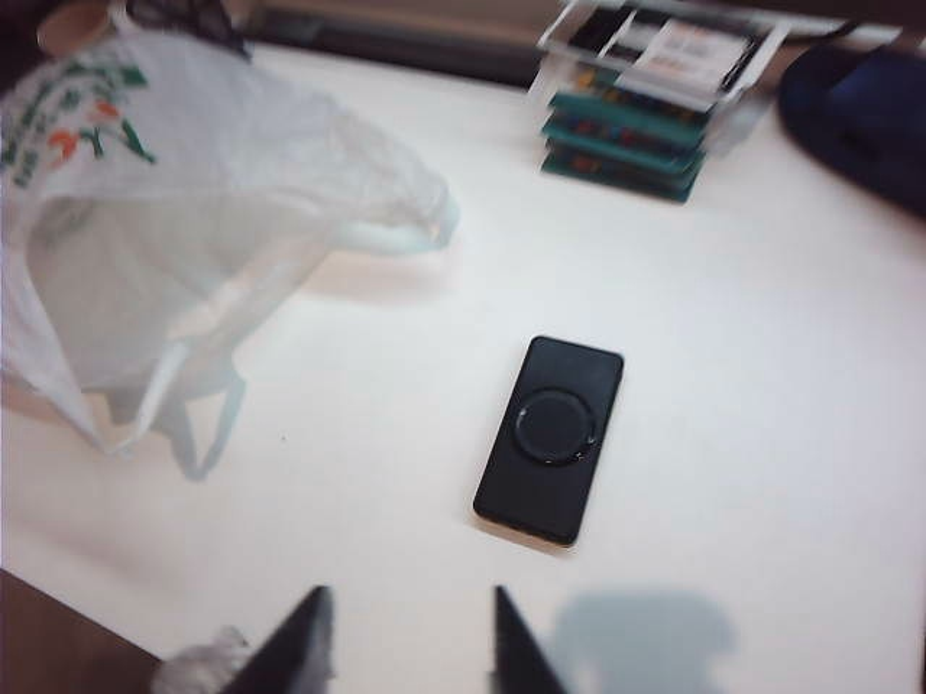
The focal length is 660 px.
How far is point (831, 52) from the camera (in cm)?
56.0
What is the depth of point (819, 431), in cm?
43.8
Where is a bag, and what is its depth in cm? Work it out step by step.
Position in the image: (181, 184)
Endpoints: (81, 54), (255, 326)
Span in the image = √((255 - 81)² + (326 - 54)²) = 323 px
True span ≈ 25.4 cm
Depth = focal length · true span / span in the image = 660 · 25.4 / 323 = 51.9 cm
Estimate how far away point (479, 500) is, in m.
0.430
